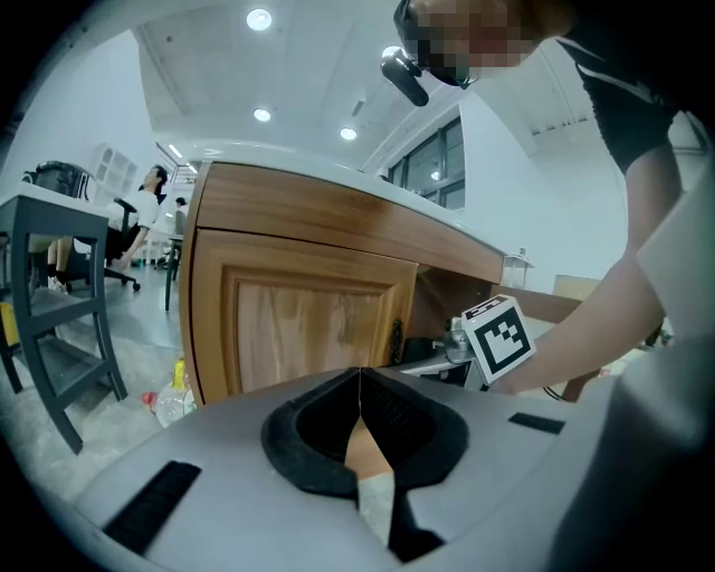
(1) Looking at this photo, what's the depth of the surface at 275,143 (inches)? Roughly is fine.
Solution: Looks like 176 in.
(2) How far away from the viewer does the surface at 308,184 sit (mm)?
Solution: That's 170 mm.
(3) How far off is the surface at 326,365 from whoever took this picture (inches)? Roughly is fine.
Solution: Somewhere near 8 in.
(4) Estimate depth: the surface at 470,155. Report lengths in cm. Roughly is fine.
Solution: Its depth is about 227 cm.
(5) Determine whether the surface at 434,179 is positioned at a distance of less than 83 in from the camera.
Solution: no
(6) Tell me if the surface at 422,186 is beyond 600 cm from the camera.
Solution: no
